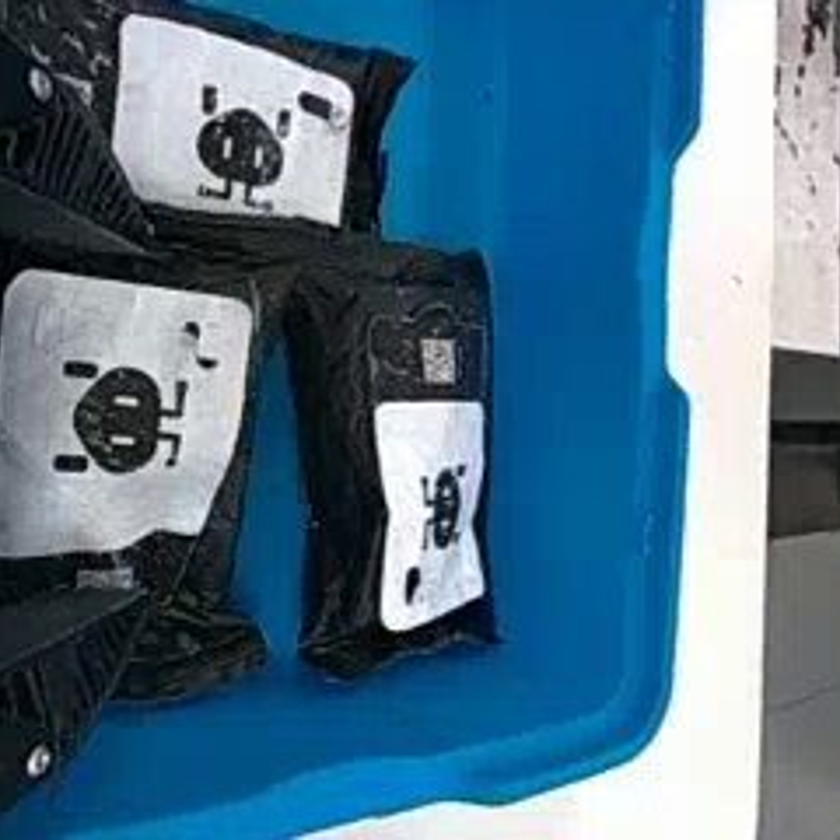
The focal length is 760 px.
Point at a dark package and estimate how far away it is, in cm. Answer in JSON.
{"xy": [386, 316], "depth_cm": 22.3}
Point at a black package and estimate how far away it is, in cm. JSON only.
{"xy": [103, 351], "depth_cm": 16.1}
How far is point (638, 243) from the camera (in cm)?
25.2
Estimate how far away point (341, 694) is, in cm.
22.4
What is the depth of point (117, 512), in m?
0.17
